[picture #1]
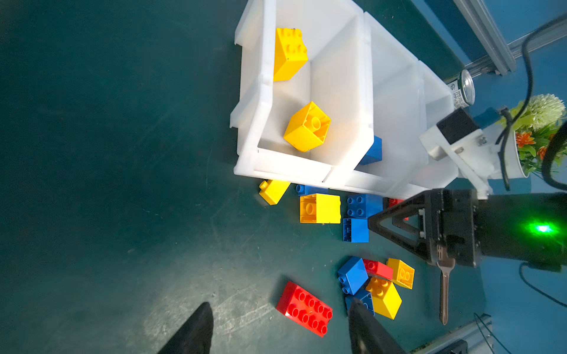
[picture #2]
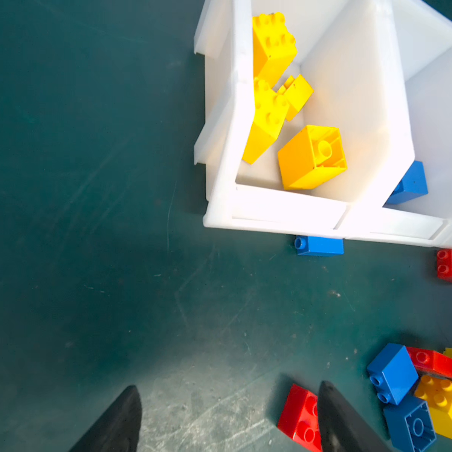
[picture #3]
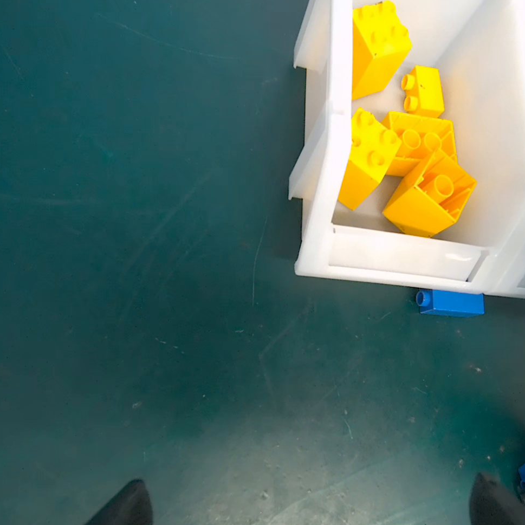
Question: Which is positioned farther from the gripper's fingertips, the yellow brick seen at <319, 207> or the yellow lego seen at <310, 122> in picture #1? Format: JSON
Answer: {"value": "yellow lego"}

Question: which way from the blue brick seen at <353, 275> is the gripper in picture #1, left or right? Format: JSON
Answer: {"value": "left"}

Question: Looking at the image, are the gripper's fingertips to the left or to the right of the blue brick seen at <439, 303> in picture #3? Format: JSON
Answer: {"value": "left"}

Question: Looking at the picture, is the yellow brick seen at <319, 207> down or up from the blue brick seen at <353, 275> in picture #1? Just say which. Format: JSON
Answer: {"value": "up"}

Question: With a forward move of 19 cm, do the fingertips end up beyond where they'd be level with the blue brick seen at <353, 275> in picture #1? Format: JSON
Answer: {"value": true}

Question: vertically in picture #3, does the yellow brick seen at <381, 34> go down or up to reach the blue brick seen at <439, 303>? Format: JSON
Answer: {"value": "down"}

